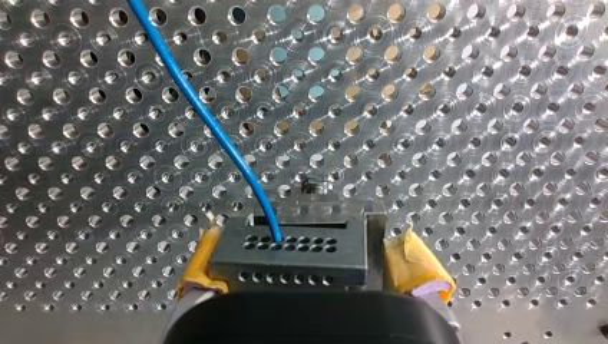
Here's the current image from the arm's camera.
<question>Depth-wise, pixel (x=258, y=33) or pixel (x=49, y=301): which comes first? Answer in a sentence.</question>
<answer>The nearer one is pixel (x=258, y=33).</answer>
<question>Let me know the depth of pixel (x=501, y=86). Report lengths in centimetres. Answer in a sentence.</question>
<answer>It's roughly 23.5 cm from the lens.</answer>
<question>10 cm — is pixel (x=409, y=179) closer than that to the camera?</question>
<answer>no</answer>
